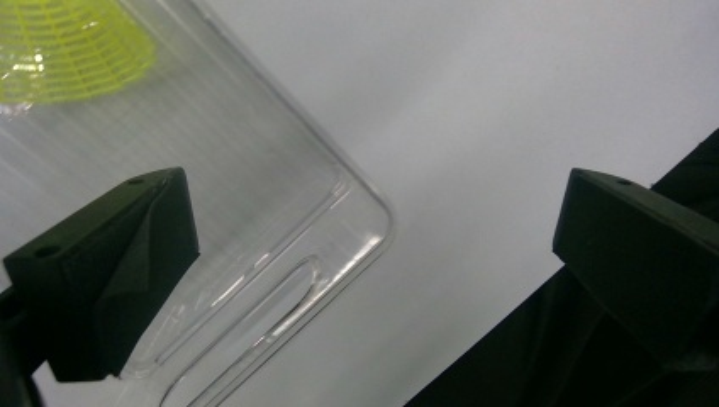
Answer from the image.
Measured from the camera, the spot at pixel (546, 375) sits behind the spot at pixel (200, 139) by 115 millimeters.
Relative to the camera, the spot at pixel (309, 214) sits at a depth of 185 millimeters.
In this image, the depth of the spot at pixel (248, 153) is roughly 171 millimeters.
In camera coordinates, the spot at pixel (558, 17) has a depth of 184 millimeters.
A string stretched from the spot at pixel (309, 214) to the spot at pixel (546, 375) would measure 231 millimeters.
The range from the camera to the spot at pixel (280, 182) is 178 millimeters.
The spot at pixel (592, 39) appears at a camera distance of 191 millimeters.
